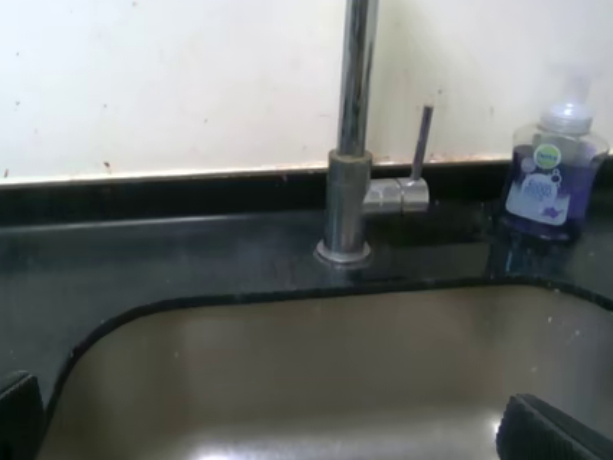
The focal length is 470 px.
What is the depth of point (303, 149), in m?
0.500
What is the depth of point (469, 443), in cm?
45.3
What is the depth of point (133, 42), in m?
0.429
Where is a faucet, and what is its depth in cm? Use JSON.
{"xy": [361, 196], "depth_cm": 41.2}
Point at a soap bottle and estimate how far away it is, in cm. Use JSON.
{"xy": [558, 152], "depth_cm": 44.4}
